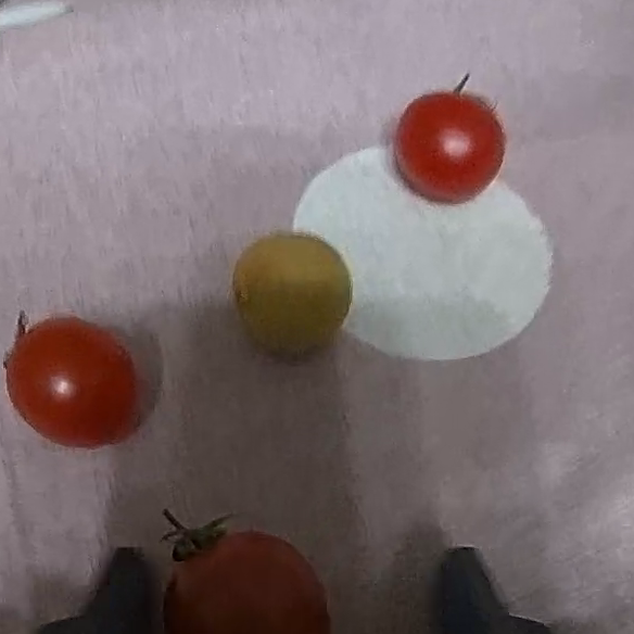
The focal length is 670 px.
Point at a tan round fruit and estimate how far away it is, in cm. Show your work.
Pixel: (292, 295)
Opposite edges: (292, 232), (292, 358)
Size in the image = 358 − 232 = 126 px
Actual size ≈ 2.7 cm
Depth = focal length × actual size ÷ size in the image = 670 × 2.7 ÷ 126 = 14.4 cm
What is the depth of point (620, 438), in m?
0.138
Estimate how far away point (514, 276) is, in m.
0.163
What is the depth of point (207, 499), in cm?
13.6
